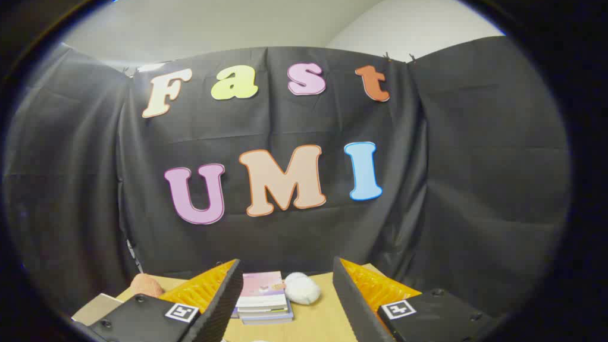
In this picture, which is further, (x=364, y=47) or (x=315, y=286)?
(x=364, y=47)

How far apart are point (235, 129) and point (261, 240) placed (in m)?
0.567

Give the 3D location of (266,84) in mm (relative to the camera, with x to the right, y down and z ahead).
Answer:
(-167, -462, 812)

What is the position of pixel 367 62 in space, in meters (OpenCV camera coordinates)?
(0.361, -0.699, 0.883)

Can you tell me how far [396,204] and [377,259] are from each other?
32.9 centimetres

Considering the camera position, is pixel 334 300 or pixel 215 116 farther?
pixel 215 116

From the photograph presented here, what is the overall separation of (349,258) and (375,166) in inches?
20.03

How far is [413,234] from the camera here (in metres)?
0.822

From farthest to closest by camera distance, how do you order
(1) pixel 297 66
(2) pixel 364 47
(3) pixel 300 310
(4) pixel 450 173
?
(2) pixel 364 47 > (1) pixel 297 66 > (4) pixel 450 173 > (3) pixel 300 310

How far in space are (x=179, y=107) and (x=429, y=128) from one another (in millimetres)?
1226

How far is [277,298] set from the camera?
1.551 feet

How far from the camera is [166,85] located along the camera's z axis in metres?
0.744

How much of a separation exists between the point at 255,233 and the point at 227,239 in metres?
0.137

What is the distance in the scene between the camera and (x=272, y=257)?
793 millimetres

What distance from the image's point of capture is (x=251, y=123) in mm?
801

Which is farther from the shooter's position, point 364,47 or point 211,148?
point 364,47

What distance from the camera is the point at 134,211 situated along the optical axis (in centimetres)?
67.3

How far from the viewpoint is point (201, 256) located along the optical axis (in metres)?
0.751

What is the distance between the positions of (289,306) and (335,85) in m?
1.045

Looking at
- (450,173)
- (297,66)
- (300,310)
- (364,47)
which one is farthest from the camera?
(364,47)

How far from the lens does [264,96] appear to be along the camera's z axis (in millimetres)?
813

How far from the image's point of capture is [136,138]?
70.5 cm

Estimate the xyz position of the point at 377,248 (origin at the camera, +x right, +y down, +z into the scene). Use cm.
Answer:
(36.6, 42.6, 83.4)
